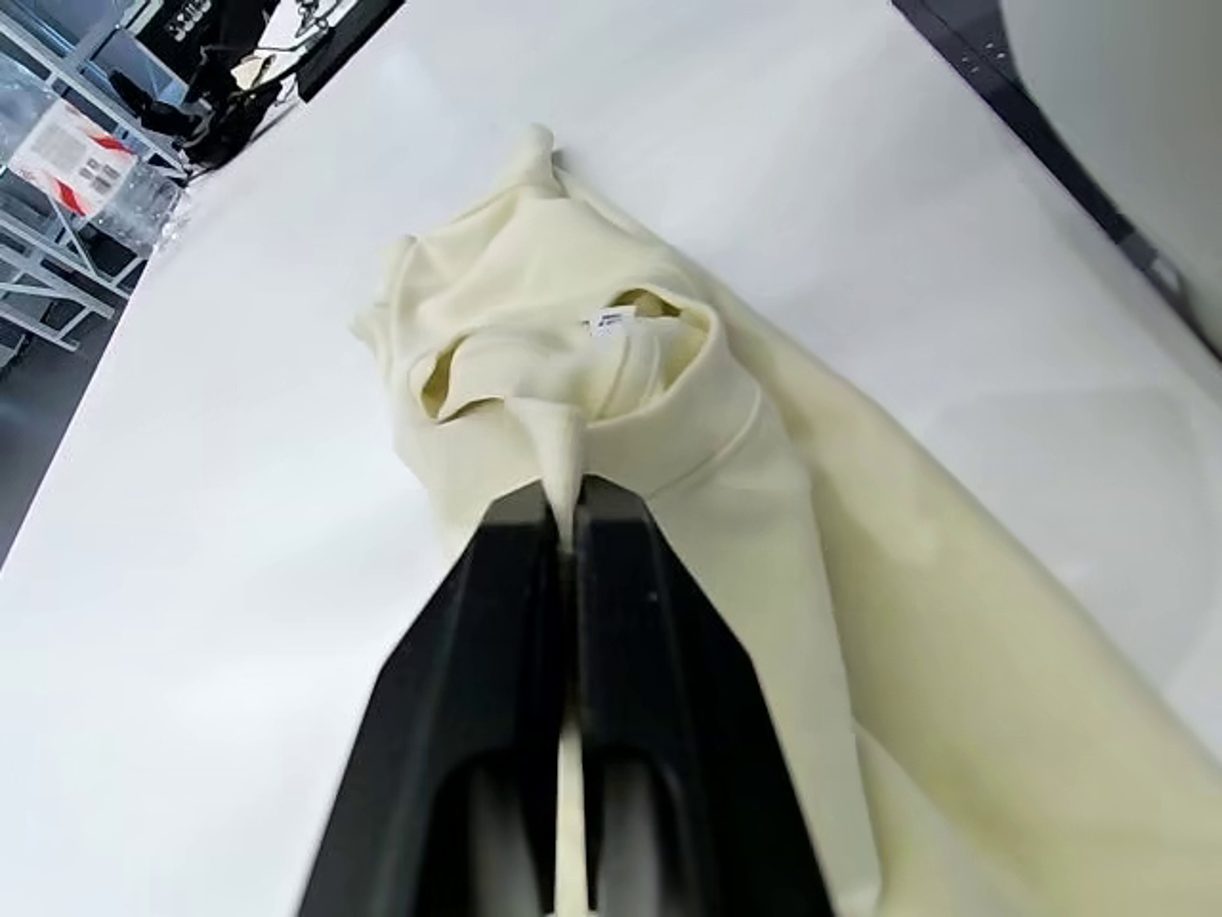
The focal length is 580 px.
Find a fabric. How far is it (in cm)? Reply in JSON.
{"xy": [919, 755], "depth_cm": 11.9}
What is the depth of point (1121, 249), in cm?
14.5
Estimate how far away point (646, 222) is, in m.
0.267
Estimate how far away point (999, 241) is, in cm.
16.4
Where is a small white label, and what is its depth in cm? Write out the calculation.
Position in the image: (69, 157)
Edge pixels: (50, 193), (98, 129)
Apparent size = √((98 − 50)² + (193 − 129)²) = 80 px
Real size ≈ 9.0 cm
Depth = focal length × real size ÷ apparent size = 580 × 9.0 ÷ 80 = 65.2 cm
